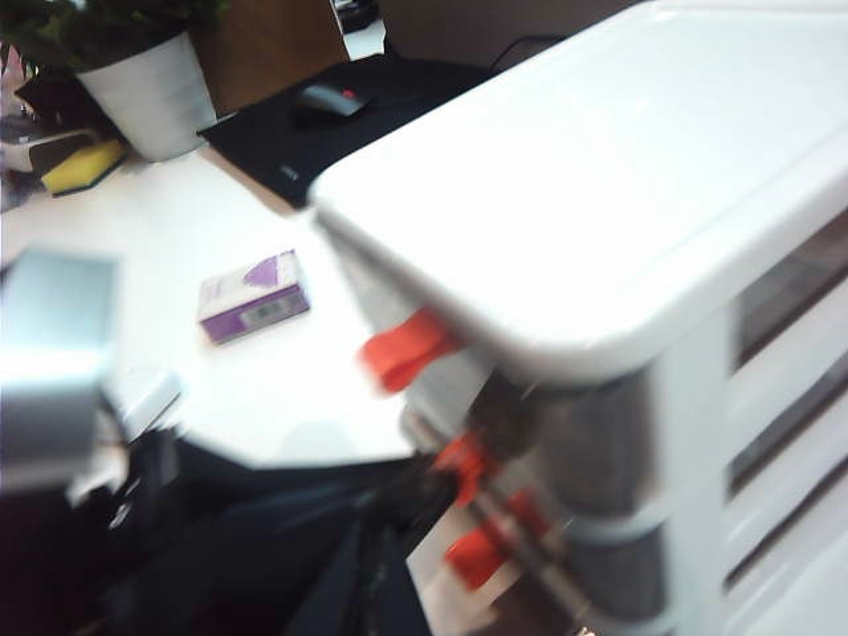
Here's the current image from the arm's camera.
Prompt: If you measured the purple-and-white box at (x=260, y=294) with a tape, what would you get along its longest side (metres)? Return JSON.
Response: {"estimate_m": 0.075}

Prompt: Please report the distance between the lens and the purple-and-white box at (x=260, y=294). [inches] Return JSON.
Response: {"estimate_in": 16.6}

